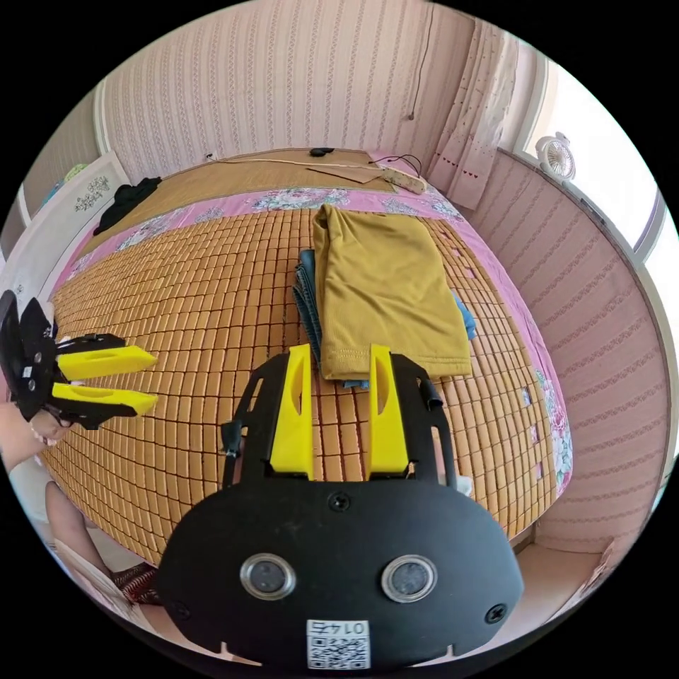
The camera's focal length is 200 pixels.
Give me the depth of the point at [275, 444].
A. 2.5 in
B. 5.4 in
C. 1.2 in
A. 2.5 in

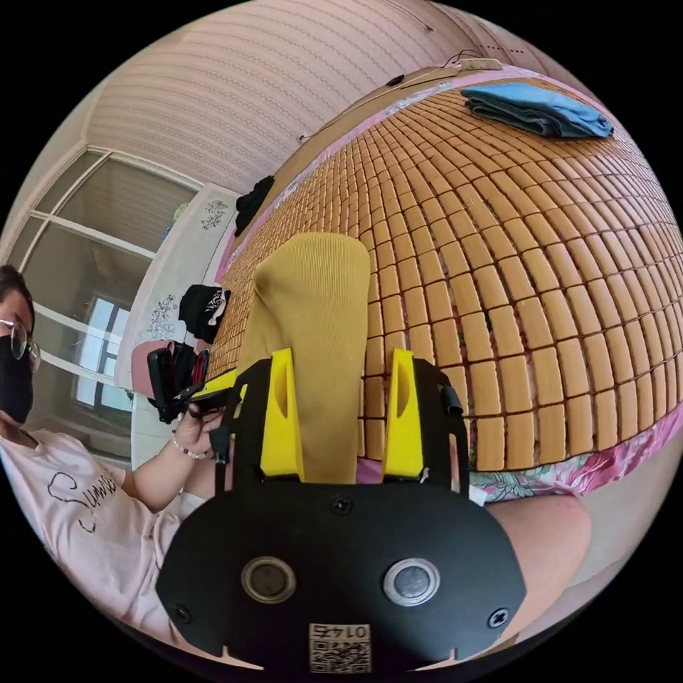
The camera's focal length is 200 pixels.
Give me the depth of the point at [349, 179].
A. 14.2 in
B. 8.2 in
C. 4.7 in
A. 14.2 in

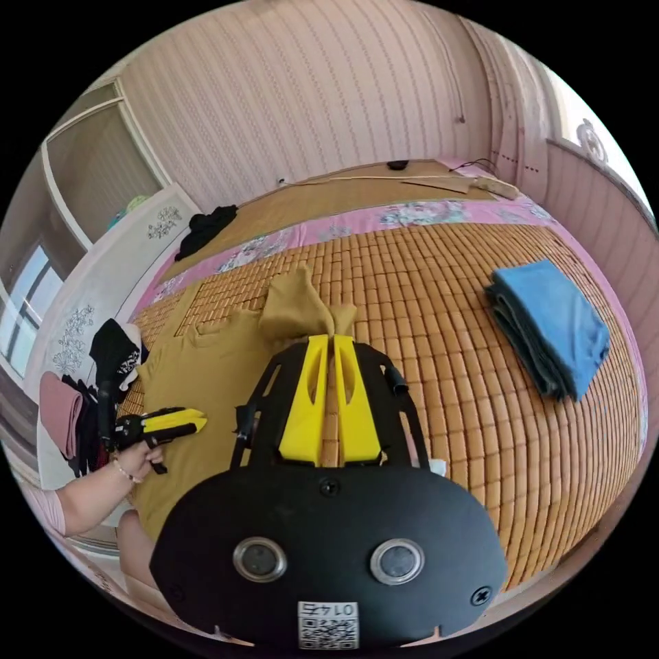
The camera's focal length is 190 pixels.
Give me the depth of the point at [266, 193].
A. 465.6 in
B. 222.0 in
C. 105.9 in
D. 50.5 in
D. 50.5 in

